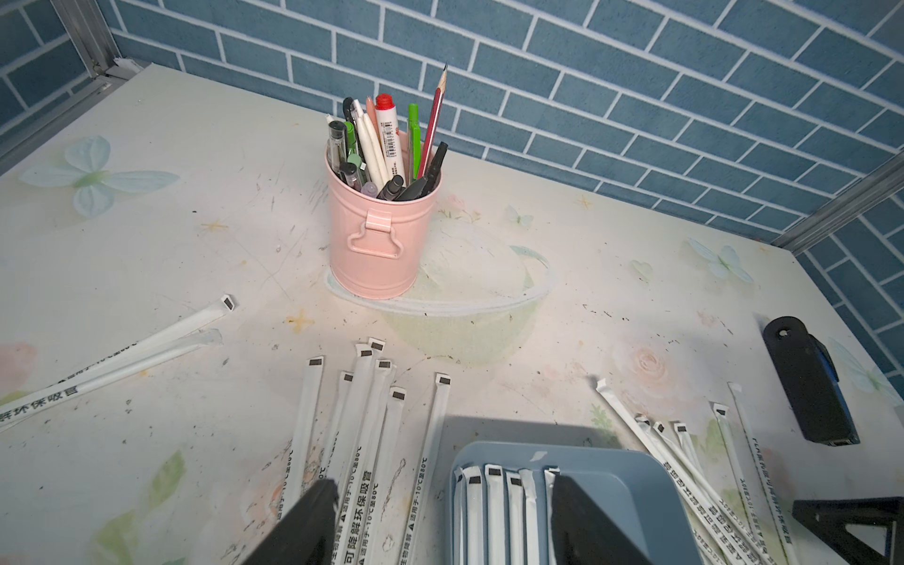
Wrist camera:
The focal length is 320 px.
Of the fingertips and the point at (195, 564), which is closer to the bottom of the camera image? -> The point at (195, 564).
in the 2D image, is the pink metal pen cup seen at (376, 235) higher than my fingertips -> Yes.
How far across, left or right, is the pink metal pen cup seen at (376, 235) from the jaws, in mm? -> Left 52mm.
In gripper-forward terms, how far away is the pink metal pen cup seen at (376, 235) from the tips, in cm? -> 19cm.
